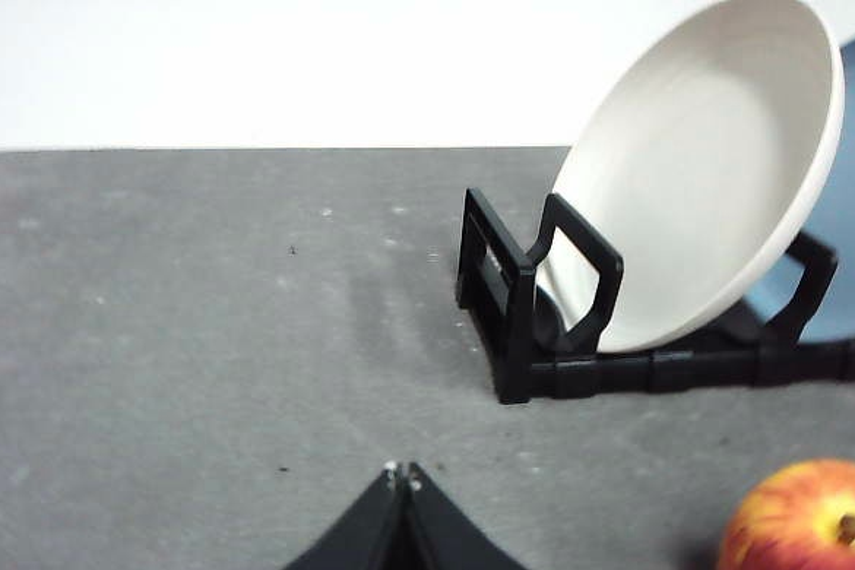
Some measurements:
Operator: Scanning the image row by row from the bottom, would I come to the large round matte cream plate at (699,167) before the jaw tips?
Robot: no
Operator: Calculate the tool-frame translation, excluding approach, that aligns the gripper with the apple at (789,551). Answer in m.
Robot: right 0.115 m, down 0.055 m
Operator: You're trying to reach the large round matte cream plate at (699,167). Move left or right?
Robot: right
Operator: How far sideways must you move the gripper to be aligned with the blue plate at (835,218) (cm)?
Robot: right 26.8 cm
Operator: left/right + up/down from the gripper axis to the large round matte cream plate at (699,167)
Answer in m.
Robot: right 0.166 m, up 0.037 m
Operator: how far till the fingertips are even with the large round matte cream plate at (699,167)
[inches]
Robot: 11.2 in
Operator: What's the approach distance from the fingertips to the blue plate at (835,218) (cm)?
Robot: 31.4 cm
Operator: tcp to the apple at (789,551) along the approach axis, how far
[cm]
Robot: 6.1 cm
